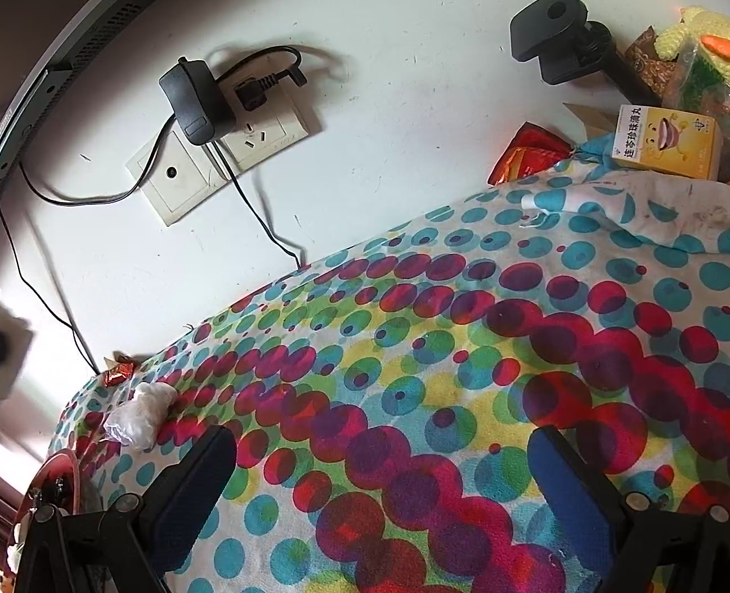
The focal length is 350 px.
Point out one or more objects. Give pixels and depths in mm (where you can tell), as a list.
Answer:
- white rolled towel (15, 344)
- polka-dot cloth (496, 374): 154 mm
- red tray (65, 475)
- crumpled white plastic bag (139, 416): 236 mm

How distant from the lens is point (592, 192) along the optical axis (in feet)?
0.585

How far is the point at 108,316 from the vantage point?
36.6 centimetres

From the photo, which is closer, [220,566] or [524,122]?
[220,566]

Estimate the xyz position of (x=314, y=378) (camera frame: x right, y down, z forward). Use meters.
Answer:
(-0.033, 0.052, 0.217)

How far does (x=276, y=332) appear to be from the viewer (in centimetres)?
28.3

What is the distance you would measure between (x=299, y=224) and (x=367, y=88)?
143mm

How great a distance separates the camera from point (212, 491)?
8.3cm

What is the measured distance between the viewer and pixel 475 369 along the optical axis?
0.163 metres

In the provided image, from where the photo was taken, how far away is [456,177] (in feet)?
1.011

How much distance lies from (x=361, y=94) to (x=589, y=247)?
0.217 m

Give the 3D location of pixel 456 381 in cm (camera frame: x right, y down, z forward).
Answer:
(4.5, 4.2, 16.4)

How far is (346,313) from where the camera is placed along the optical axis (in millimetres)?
255

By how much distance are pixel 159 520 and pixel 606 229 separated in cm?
26.8

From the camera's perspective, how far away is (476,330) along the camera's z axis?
7.17 inches

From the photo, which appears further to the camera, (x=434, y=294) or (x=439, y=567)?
(x=434, y=294)

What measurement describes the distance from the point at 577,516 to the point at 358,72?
31.7 cm

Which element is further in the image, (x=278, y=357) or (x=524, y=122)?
(x=524, y=122)
